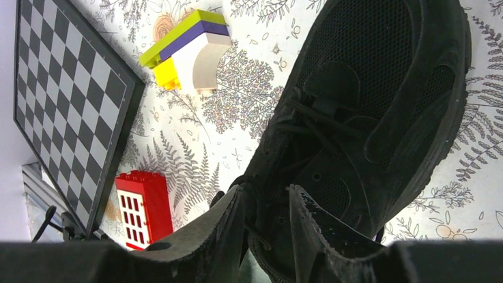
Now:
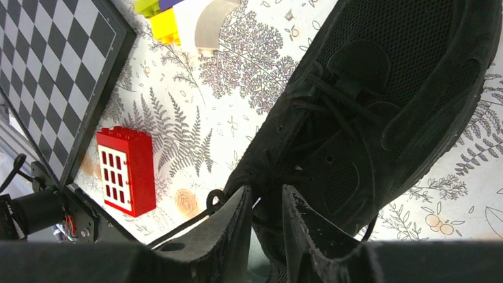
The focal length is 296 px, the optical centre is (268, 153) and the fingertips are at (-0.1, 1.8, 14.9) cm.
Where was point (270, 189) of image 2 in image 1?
[264, 210]
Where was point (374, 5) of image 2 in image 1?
[338, 30]
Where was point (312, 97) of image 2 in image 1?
[293, 120]
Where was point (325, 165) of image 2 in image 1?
[314, 183]
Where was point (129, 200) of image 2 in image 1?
[148, 241]
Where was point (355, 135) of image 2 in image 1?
[338, 151]
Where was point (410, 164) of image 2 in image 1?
[401, 174]
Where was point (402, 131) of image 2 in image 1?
[384, 143]
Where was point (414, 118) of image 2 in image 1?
[394, 128]
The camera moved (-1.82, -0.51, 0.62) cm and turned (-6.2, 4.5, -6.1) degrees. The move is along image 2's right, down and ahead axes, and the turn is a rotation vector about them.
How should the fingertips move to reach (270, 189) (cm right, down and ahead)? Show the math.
In image 1: (264, 210)
Lens distortion: small
Corrected for the turn = (264, 210) rotated by (6.2, -4.5, 6.1) degrees = (237, 176)
Disparity in x = 237 − 270 = -33 px
Pixels from centre = 237 − 268 = -31 px
Depth = (focal length × move right − pixels from centre × move ahead) / disparity = (296 × (-1.82) − (-31) × 0.62) / (-33) = (-538.72 − (-19.22)) / (-33) = -519.5 / (-33) = 15.7 cm
Right of the camera = (x − centre x) × depth / focal length = (270 − 268) × 15.7 / 296 = 0.1 cm
Down from the camera = (y − centre y) × depth / focal length = (189 − 153) × 15.7 / 296 = 1.9 cm
From the fingertips = (right, down, depth) − fingertips = (0.1, 1.9, 15.7) − (-0.1, 1.8, 14.9) = (0.2, 0.1, 0.8) cm
Between the fingers? yes
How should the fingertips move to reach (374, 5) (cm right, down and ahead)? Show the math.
In image 1: (338, 30)
Lens distortion: small
Corrected for the turn = (338, 30) rotated by (6.2, -4.5, 6.1) degrees = (332, 1)
Disparity in x = 332 − 374 = -42 px
Pixels from centre = 332 − 268 = 64 px
Depth = (focal length × move right − pixels from centre × move ahead) / disparity = (296 × (-1.82) − 64 × 0.62) / (-42) = (-538.72 − 39.68) / (-42) = -578.4 / (-42) = 13.8 cm
Right of the camera = (x − centre x) × depth / focal length = (374 − 268) × 13.8 / 296 = 4.9 cm
Down from the camera = (y − centre y) × depth / focal length = (5 − 153) × 13.8 / 296 = -6.9 cm
From the fingertips = (right, down, depth) − fingertips = (4.9, -6.9, 13.8) − (-0.1, 1.8, 14.9) = (5.0, -8.7, -1.1) cm
Between the fingers? no
